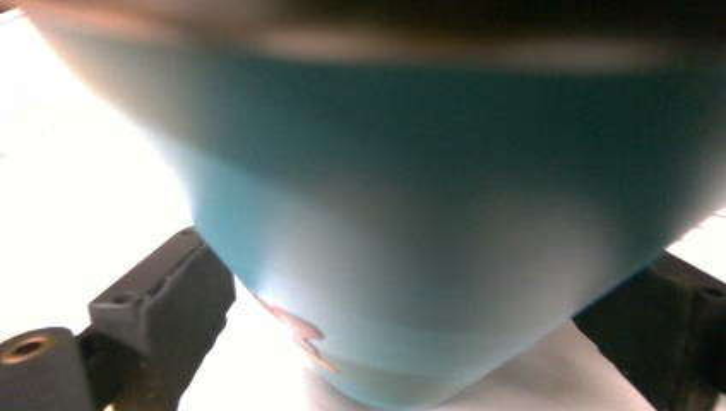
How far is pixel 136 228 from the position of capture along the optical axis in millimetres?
163

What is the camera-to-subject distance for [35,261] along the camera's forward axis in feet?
0.50

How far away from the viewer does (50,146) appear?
8.02 inches

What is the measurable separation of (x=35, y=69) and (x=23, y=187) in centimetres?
13.3

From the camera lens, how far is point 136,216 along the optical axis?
16.8 centimetres

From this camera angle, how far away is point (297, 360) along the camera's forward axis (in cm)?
12.6

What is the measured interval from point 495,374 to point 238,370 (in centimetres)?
8.6

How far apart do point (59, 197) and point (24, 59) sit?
172mm

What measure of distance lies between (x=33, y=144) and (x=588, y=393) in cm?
28.6

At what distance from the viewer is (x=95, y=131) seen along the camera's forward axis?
0.697ft

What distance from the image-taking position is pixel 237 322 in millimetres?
135

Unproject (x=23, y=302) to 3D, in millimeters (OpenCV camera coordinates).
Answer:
(-131, 37, 143)

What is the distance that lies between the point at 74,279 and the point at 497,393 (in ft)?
0.54

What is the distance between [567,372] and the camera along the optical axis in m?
0.12

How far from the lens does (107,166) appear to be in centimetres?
19.1

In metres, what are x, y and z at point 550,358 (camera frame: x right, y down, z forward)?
(0.064, 0.053, 0.127)

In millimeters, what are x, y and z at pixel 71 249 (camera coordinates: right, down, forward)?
(-124, 19, 157)
